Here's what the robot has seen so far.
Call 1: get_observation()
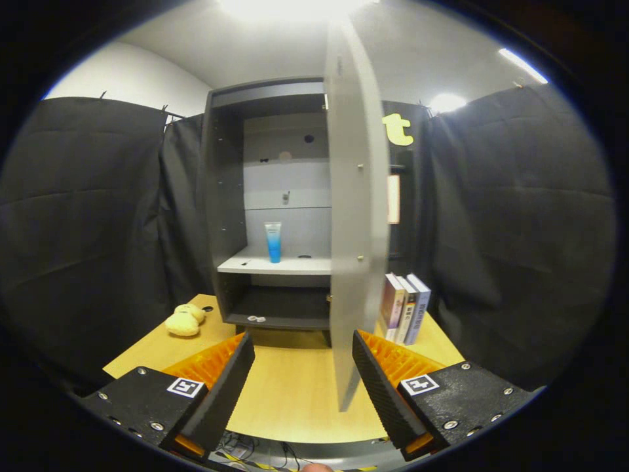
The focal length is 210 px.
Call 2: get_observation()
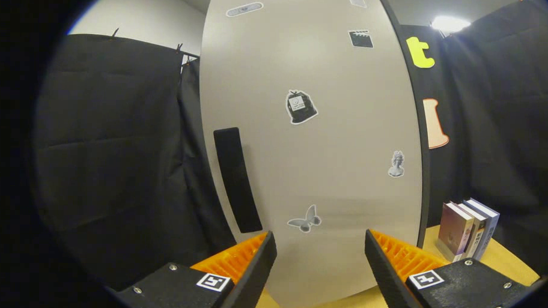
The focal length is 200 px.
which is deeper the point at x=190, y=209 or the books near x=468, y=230 The point at x=190, y=209.
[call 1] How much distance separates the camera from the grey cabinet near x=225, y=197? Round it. 64 cm.
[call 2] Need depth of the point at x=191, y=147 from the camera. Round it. 108 cm.
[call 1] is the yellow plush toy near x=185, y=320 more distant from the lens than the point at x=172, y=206 No.
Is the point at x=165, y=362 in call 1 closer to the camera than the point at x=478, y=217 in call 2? No.
